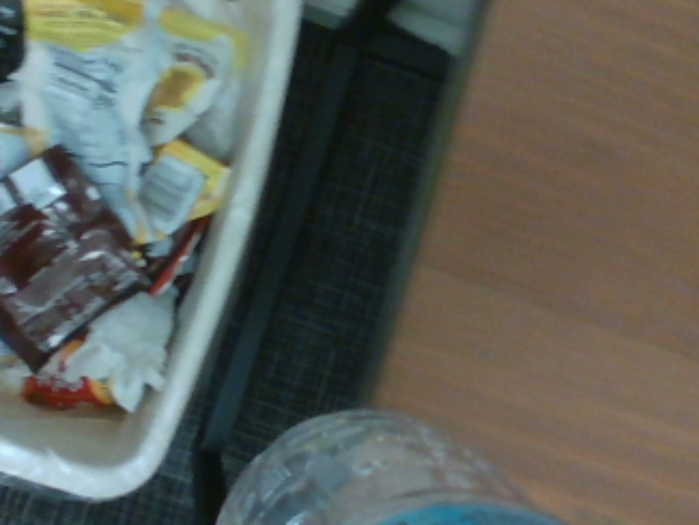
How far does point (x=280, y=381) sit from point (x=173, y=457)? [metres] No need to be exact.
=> Approx. 0.11 metres
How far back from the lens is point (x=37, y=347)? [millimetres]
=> Approx. 719 millimetres
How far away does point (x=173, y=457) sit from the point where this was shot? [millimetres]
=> Approx. 1053 millimetres
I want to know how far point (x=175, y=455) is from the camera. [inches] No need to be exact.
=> Approx. 41 inches
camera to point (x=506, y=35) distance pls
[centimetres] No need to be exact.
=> Approx. 33 centimetres
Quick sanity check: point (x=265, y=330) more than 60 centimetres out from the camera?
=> Yes
